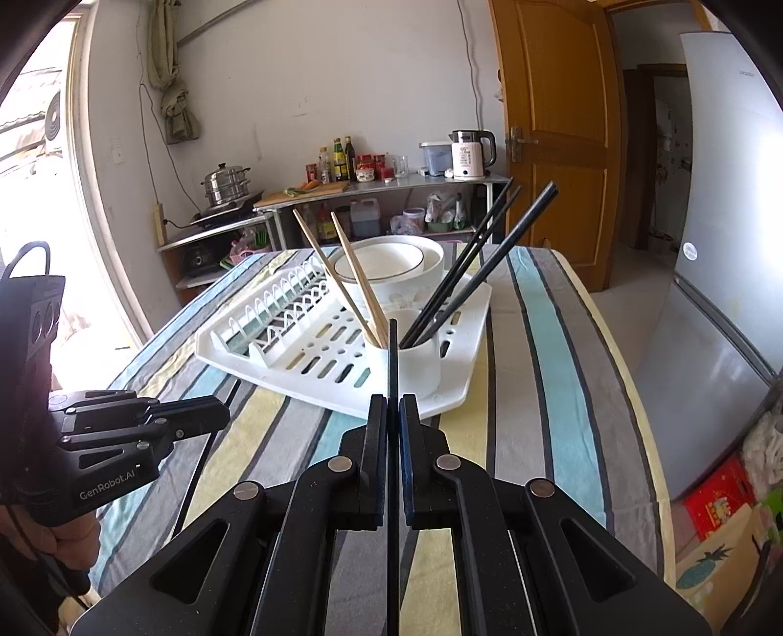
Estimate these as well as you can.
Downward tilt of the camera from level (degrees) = 34
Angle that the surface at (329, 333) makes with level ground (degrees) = 2
